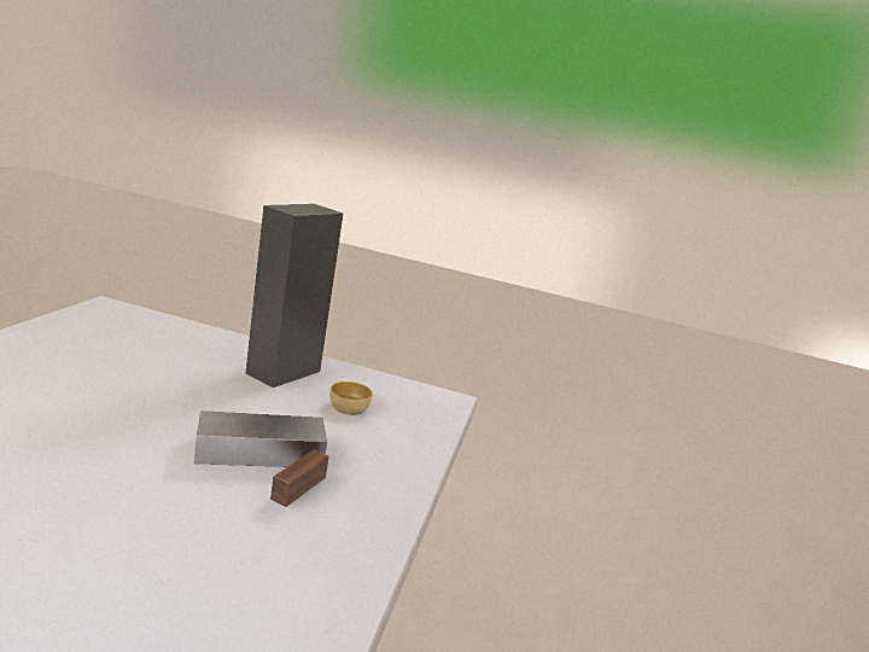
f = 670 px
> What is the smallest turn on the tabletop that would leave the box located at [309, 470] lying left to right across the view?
65°
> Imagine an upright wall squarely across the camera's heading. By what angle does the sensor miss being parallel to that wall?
18°
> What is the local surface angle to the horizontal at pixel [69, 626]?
0°
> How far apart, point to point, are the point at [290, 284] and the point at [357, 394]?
18 centimetres
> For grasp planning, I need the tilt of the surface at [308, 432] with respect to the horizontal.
0°
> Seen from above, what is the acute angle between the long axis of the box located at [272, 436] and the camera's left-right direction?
14°
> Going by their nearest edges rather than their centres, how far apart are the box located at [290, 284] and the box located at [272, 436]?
15 centimetres
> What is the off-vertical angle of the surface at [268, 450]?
0°
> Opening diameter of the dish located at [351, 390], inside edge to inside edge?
6 centimetres
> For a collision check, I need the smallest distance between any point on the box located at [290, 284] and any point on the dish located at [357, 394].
7 centimetres
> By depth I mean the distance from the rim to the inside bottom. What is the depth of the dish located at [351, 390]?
2 centimetres
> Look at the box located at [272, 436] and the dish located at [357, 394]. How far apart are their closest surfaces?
8 centimetres
